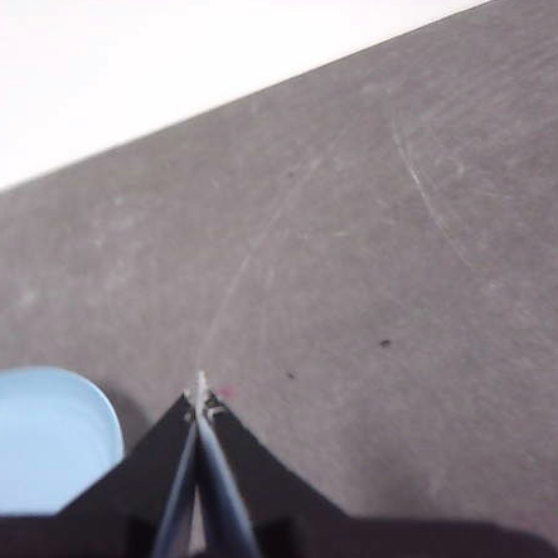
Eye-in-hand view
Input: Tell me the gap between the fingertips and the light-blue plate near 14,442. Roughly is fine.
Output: Distance is 0.23 meters.
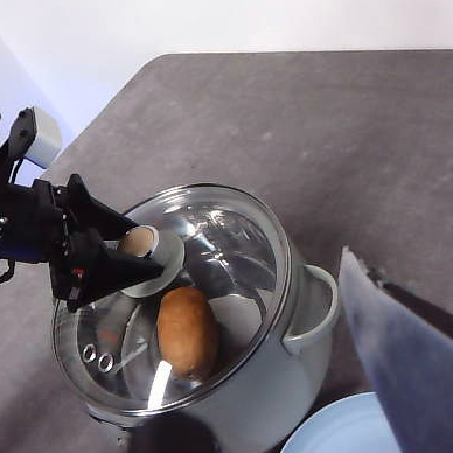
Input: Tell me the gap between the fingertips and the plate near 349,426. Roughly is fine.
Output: Distance is 0.40 meters.
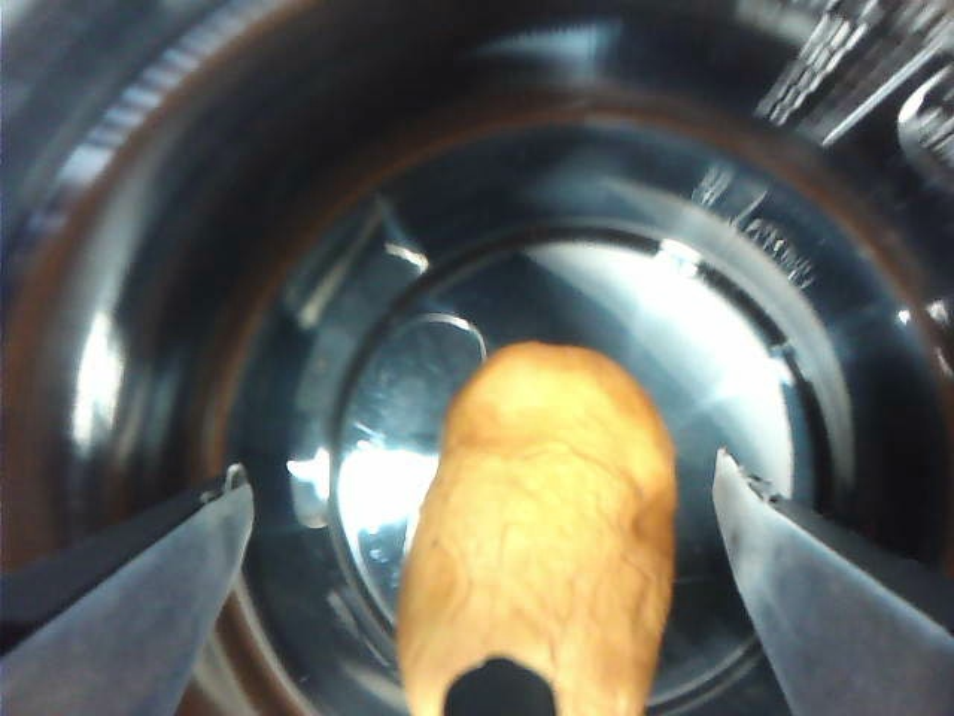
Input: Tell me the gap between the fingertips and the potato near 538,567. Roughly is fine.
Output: Distance is 0.03 meters.
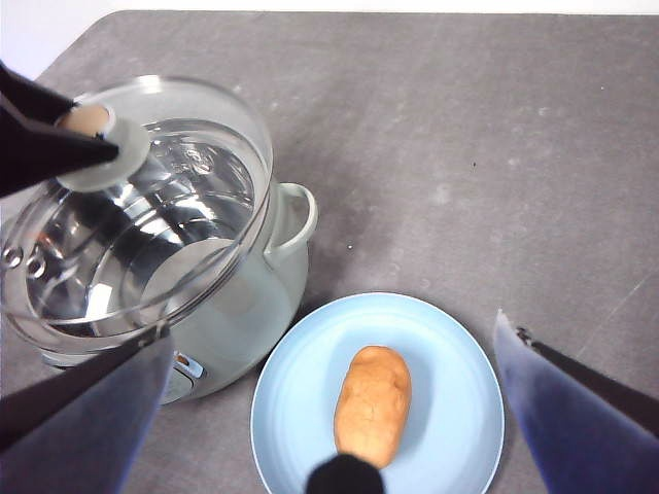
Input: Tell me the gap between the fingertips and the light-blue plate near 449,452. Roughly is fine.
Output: Distance is 0.27 meters.
